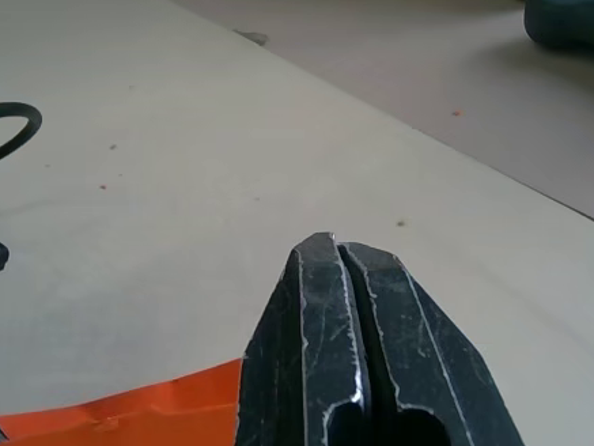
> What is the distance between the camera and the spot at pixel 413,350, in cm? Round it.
Looks like 7 centimetres.
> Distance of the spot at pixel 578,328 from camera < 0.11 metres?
no
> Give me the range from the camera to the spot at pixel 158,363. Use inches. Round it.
I'd say 8 inches.
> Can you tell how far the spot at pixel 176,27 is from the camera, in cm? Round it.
About 41 centimetres from the camera.
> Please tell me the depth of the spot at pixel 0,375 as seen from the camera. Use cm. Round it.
21 centimetres, roughly.
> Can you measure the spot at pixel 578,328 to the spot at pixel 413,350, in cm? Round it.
Somewhere around 16 centimetres.
